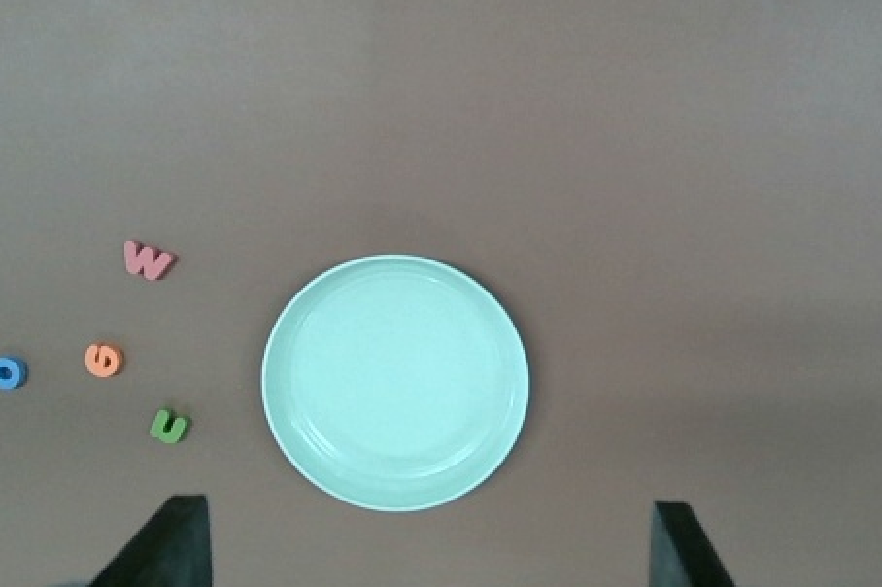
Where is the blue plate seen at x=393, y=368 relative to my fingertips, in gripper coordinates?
Left 0.057 m, down 0.083 m, forward 0.407 m.

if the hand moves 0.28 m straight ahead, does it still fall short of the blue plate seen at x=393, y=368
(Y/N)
Y.

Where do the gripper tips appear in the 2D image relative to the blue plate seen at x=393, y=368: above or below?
Below.

